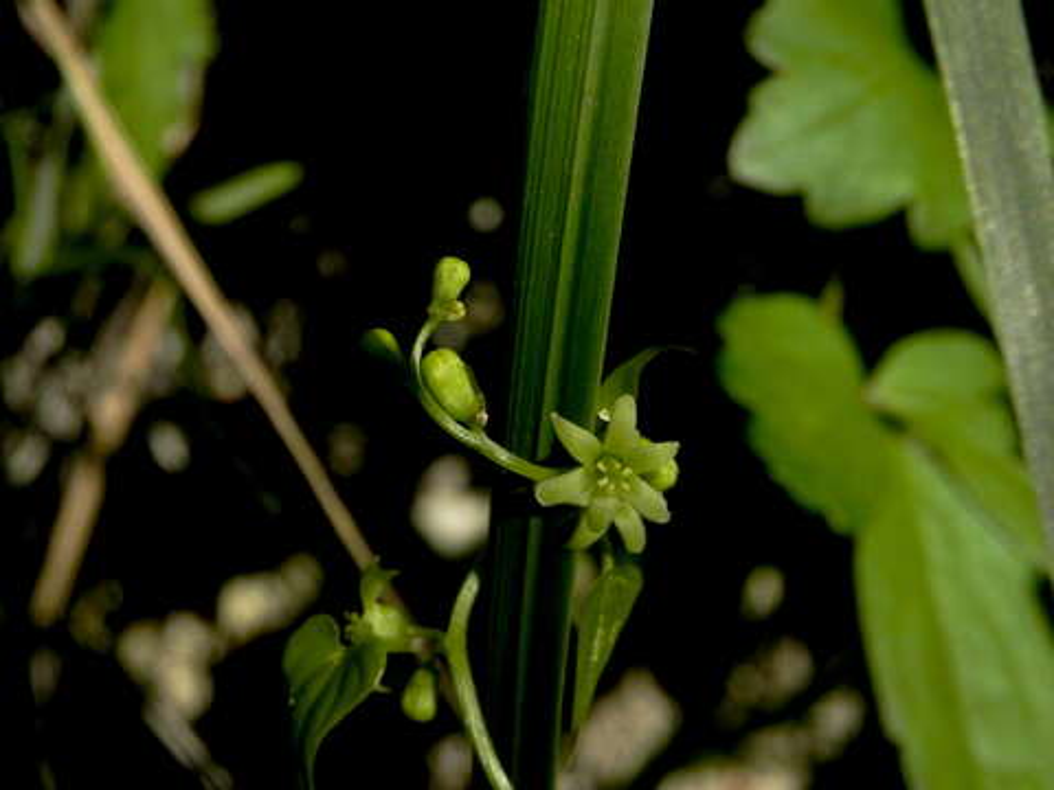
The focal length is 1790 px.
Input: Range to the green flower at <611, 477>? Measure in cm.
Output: 8.3
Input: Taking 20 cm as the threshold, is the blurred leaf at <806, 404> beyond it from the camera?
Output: no
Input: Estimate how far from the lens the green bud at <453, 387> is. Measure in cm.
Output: 8.3
